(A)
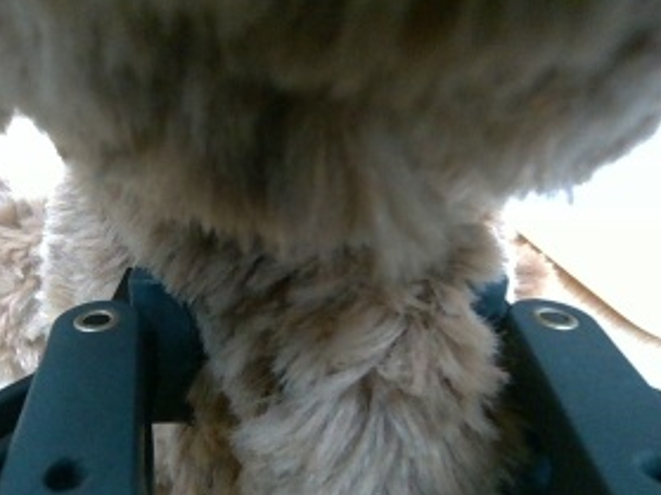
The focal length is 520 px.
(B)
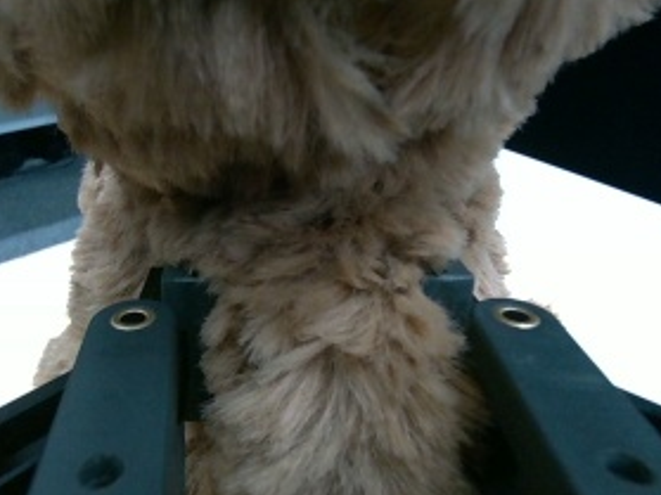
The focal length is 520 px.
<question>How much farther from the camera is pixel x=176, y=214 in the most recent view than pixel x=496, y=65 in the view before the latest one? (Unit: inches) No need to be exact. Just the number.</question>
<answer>1</answer>
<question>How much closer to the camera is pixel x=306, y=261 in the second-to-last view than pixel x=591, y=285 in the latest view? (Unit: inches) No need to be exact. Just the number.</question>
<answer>17</answer>
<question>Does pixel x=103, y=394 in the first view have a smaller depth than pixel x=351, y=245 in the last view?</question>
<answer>yes</answer>
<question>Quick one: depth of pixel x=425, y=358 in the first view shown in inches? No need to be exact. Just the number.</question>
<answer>3</answer>
